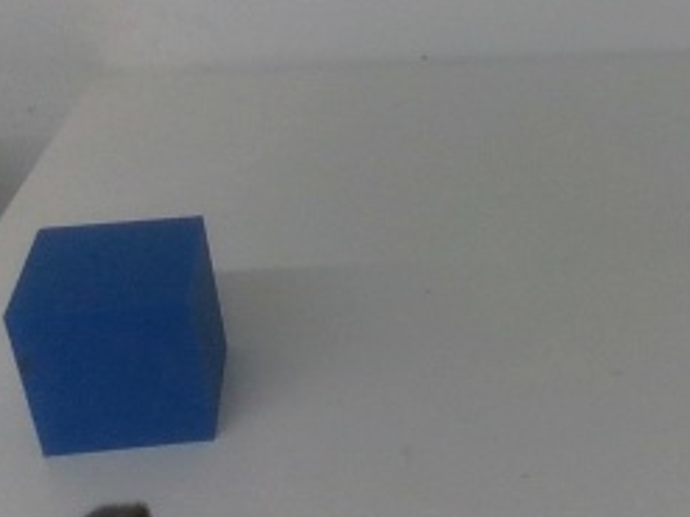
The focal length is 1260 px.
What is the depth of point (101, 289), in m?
0.367
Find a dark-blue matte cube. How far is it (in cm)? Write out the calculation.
Pixel: (115, 319)
Opposite edges: (105, 225), (126, 445)
Size in pixels = √((126 - 105)² + (445 - 225)²) = 221 px
Actual size ≈ 6.9 cm
Distance = focal length · actual size / size in pixels = 1260 · 6.9 / 221 = 39.3 cm
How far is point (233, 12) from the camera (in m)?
0.620
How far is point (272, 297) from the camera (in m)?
0.457
